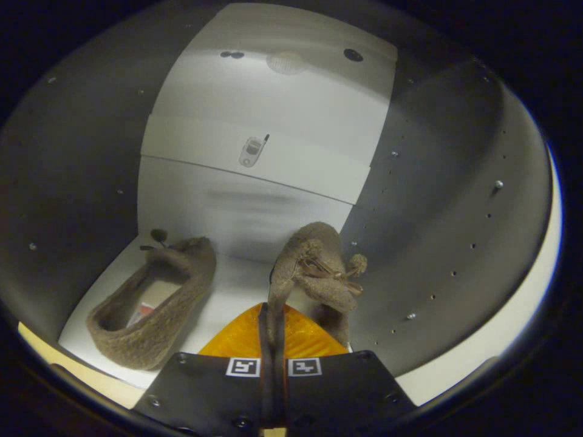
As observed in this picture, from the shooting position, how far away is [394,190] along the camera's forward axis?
0.747 feet

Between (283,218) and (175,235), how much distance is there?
18.3 cm

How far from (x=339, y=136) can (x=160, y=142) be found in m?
0.263

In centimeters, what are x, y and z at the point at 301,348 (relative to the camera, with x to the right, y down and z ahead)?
(0.7, 7.4, 7.9)

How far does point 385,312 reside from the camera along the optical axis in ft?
0.581

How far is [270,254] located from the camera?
33.2 cm

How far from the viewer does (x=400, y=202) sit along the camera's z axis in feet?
0.696

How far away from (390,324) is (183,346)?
0.699 ft

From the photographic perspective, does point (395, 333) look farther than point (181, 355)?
Yes

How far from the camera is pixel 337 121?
260 mm

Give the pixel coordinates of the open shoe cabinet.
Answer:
[64,182]

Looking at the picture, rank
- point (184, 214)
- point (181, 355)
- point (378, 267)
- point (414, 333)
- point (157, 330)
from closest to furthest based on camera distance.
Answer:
point (181, 355)
point (157, 330)
point (414, 333)
point (378, 267)
point (184, 214)

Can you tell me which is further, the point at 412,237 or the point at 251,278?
the point at 251,278

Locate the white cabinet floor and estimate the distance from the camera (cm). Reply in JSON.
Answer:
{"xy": [241, 285], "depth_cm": 26.0}

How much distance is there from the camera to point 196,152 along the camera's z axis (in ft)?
0.789

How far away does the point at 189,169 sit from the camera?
24.8cm

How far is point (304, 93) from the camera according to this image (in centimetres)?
23.5

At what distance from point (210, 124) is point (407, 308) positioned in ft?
1.127

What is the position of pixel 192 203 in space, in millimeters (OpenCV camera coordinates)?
(-146, -28, 270)
